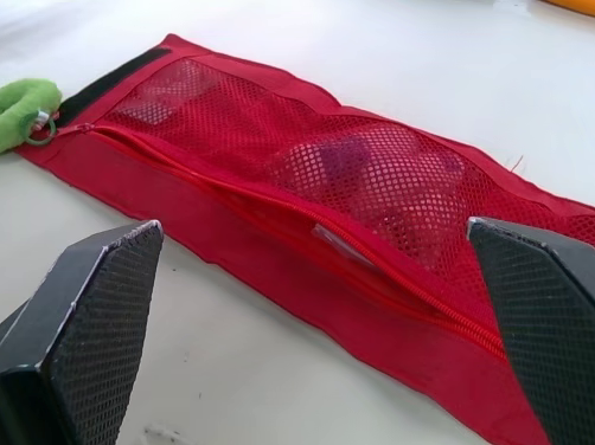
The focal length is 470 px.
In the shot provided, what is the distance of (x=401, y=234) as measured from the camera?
25.2 centimetres

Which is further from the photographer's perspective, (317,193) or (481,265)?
(317,193)

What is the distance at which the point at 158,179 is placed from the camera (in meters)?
0.28

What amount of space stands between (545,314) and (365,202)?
7.42 inches

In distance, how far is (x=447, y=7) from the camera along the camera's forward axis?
0.50m

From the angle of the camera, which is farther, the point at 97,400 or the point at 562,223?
the point at 562,223

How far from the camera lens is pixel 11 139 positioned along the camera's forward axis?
29.5 cm

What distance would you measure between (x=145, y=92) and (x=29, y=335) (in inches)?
12.35

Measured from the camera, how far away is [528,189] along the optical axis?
0.955 feet

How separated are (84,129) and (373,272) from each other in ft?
0.71

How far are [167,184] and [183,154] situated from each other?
0.03m

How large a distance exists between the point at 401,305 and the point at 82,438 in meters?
0.18

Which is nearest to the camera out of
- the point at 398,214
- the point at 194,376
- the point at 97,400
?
the point at 97,400

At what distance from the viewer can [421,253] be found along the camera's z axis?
246 mm

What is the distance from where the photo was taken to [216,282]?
9.44 inches

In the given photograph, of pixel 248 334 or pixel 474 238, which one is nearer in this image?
pixel 474 238

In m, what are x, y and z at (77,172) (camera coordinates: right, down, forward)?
(-0.141, -0.032, 0.289)

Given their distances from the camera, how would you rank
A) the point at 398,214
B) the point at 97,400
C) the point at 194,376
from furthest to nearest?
the point at 398,214 → the point at 194,376 → the point at 97,400

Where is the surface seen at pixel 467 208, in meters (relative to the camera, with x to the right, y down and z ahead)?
(0.097, -0.008, 0.270)

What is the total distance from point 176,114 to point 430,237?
0.636 ft

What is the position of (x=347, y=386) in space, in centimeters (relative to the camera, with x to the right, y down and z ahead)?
(2.2, 7.1, 20.5)

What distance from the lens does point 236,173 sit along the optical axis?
11.09 inches

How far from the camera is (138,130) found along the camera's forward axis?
1.020 ft
